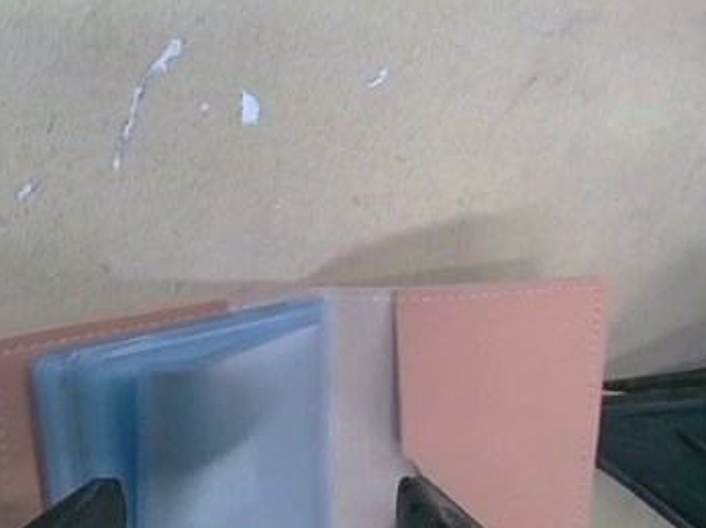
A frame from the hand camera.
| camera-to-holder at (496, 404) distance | 0.203 m |
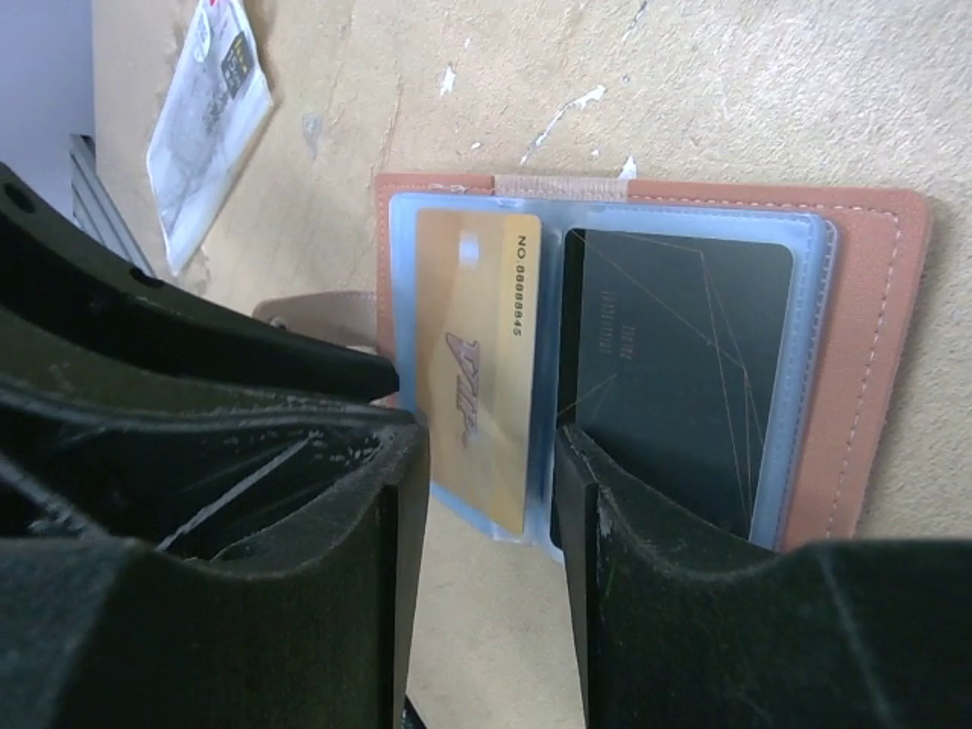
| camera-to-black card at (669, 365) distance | 0.126 m |
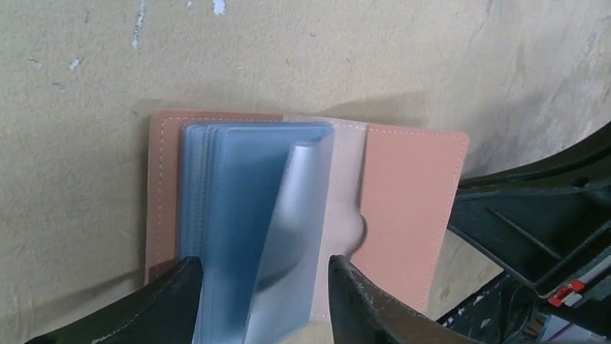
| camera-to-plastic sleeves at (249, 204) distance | 0.149 m |
